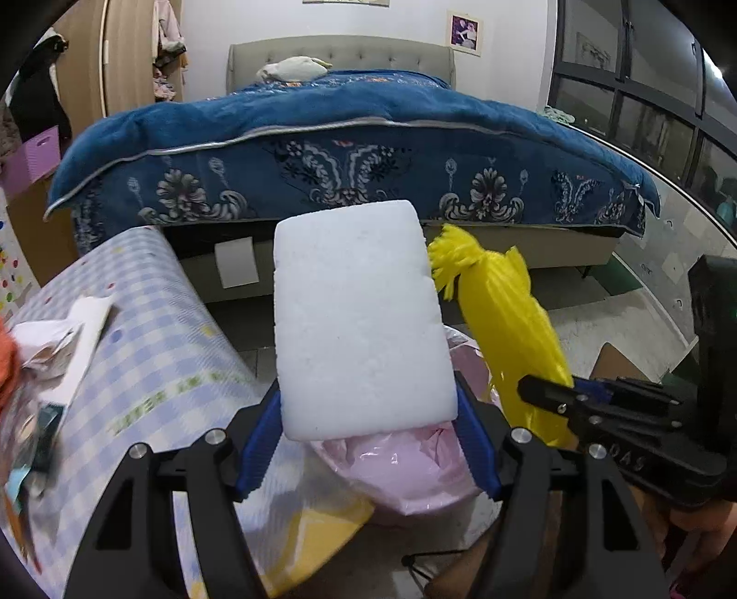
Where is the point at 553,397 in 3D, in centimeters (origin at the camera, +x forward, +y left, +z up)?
(13.1, -10.6, -4.9)

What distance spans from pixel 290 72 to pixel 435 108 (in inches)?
65.74

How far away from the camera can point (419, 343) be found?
0.105m

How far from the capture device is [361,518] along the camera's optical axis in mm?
135

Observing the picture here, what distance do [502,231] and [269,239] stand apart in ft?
1.836

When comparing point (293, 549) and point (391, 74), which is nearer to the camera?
point (293, 549)

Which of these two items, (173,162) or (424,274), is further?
(173,162)

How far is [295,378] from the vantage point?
4.02 inches

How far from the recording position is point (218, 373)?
0.185 m

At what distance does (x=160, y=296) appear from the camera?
0.737 feet

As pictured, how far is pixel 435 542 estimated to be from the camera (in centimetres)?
39.2

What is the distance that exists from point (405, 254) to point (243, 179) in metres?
0.422

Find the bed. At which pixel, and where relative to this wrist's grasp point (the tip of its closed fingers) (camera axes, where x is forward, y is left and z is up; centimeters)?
(349, 137), offset (27.1, 3.0, 31.9)

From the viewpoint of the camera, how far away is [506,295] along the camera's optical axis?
0.505ft

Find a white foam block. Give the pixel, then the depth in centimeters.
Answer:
(359, 322), 10.6 centimeters

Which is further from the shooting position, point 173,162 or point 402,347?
point 173,162

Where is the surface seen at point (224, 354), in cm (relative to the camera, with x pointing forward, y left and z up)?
(22.1, 12.4, -3.7)

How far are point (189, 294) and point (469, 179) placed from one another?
521 millimetres

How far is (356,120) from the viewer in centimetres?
37.8

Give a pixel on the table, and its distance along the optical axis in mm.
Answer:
(152,350), 171 mm
